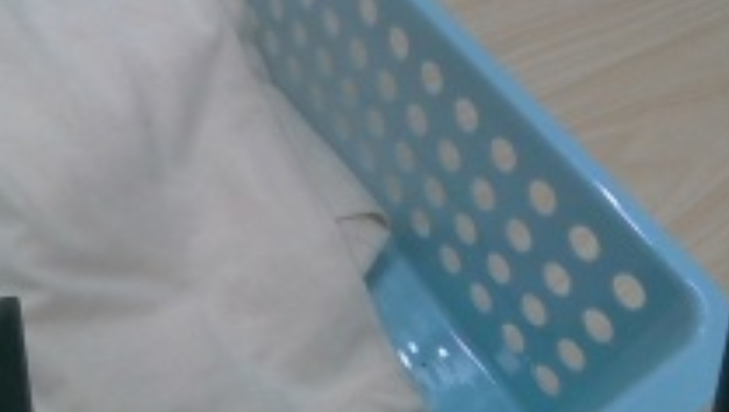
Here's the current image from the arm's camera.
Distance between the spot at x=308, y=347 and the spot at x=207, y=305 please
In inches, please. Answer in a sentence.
In the real scene, the spot at x=308, y=347 and the spot at x=207, y=305 are separated by 1.3 inches, point to point.
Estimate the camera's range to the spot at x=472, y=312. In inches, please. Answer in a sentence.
From the lens, the spot at x=472, y=312 is about 9.1 inches away.
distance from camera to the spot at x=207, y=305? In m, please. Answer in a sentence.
The estimated depth of the spot at x=207, y=305 from the camera is 0.221 metres.
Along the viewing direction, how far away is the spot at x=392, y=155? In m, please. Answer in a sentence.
In this image, the depth of the spot at x=392, y=155 is roughly 0.238 metres.
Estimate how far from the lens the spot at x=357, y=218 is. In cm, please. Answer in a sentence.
The distance from the camera to the spot at x=357, y=218 is 24.4 centimetres.
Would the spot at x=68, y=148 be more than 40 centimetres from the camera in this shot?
no
